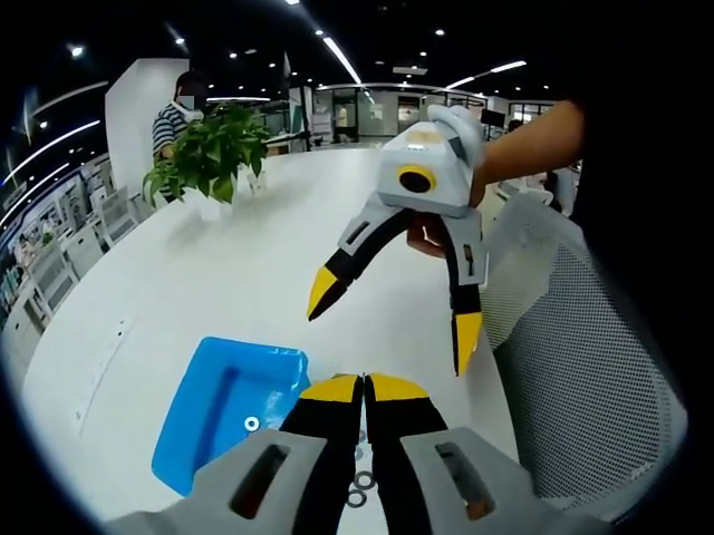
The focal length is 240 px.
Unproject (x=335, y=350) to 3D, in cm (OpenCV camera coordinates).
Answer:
(-3.1, 9.4, 25.9)

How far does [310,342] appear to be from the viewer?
0.881ft

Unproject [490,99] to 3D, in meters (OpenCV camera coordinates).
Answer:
(3.407, -4.514, 4.373)

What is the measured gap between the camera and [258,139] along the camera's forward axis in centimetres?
50.5

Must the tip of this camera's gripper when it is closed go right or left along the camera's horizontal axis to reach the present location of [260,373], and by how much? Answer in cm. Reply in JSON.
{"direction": "left", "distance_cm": 11.3}

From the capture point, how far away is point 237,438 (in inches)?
6.34

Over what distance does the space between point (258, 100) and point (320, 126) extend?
6.305 ft

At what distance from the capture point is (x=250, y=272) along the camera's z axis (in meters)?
0.384

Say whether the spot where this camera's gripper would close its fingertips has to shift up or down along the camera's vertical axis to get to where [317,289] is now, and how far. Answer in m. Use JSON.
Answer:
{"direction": "up", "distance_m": 0.041}

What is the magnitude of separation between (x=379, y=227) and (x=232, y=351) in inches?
7.59

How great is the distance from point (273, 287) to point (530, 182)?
6.630 ft

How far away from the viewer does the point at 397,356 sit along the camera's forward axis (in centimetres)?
25.1

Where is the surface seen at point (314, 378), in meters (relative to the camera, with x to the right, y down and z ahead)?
(-0.051, 0.116, 0.229)

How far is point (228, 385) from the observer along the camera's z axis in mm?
209

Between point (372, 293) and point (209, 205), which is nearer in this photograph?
point (372, 293)

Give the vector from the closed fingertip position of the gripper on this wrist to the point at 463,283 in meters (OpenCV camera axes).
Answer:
(0.073, -0.048, 0.052)

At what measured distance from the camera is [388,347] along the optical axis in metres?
0.262

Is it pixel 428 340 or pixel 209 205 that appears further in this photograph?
pixel 209 205

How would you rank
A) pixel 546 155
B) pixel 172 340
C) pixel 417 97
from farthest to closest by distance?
1. pixel 417 97
2. pixel 172 340
3. pixel 546 155

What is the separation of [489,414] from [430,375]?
8.1 centimetres

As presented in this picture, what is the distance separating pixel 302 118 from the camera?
1.591 m

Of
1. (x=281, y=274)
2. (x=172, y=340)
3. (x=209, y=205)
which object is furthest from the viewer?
(x=209, y=205)

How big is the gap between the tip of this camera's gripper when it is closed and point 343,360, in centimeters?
14.1

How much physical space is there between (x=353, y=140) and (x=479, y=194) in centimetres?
641.4

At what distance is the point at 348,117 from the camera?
5458 mm

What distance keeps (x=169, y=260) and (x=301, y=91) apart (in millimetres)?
1733

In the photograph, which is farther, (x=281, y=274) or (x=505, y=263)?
(x=281, y=274)
